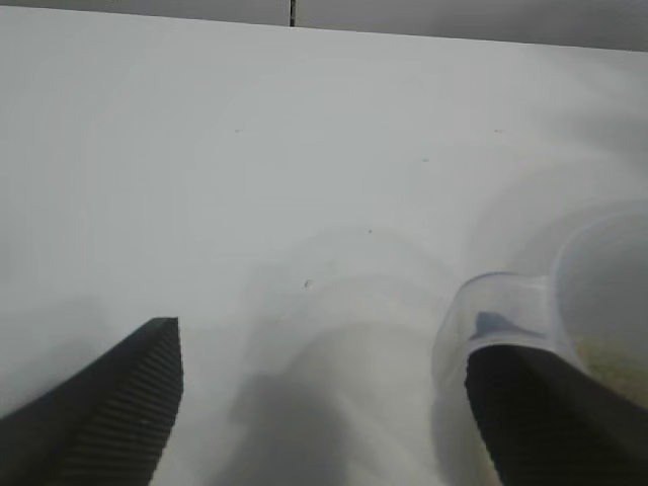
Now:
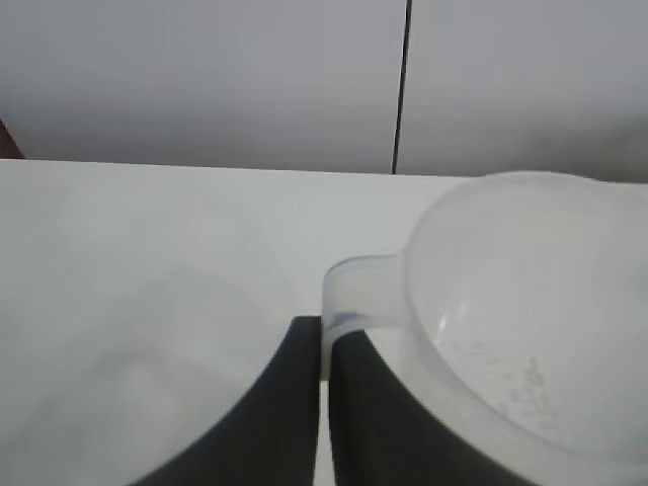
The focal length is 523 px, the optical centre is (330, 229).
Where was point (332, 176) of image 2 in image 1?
[221, 28]
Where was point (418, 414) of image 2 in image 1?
on the gripper
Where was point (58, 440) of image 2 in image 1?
out of view
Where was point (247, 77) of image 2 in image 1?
out of view
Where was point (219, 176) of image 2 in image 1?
[72, 21]
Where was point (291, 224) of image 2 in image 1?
[161, 68]
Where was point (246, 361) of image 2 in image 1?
[76, 202]
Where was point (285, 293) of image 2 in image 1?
[143, 133]
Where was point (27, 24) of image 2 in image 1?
out of view
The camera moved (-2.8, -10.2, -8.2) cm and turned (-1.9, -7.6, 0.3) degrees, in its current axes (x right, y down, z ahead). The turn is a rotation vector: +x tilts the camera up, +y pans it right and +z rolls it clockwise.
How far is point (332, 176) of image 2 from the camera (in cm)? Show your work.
Match in image 1: (221, 28)
Lens distortion: small
Without the rotation = (221, 28) rotated by (1.9, 7.6, -0.3) degrees = (290, 12)
Disparity in y = 12 - 176 = -164 px
Pixels from centre = 12 - 229 = -217 px
Depth = (focal length * move down - pixels from centre * move ahead) / disparity = (523 * (-10.2) - (-217) * (-8.2)) / (-164) = (-5334.6 - 1779.4) / (-164) = -7114 / (-164) = 43.4 cm
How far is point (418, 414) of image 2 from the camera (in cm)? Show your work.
Match in image 1: it moves with the camera, so can't triangulate
Depth by eye ≈ 8.0 cm
